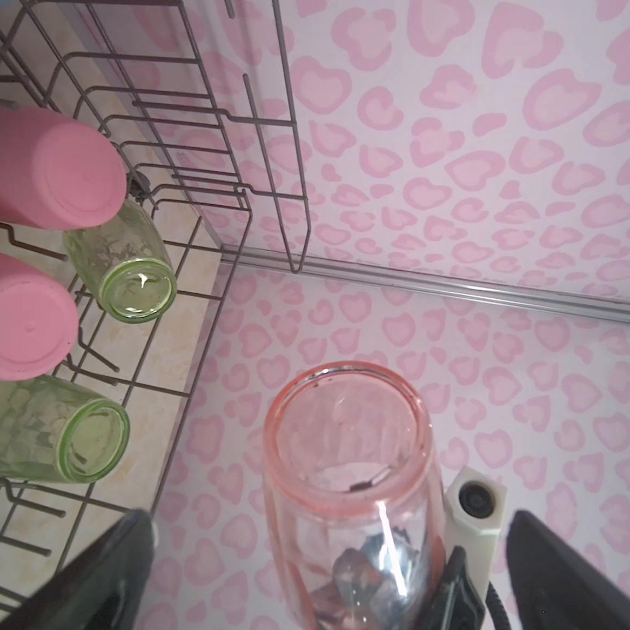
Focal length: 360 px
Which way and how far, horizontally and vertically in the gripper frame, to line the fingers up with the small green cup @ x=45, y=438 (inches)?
left 8.1 in; down 4.1 in
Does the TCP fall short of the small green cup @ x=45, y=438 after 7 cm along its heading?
yes
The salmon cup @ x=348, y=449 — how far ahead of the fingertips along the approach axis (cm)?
roughly 3.1 cm
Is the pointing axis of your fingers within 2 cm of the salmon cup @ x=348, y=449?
yes
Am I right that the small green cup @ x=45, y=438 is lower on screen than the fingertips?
no
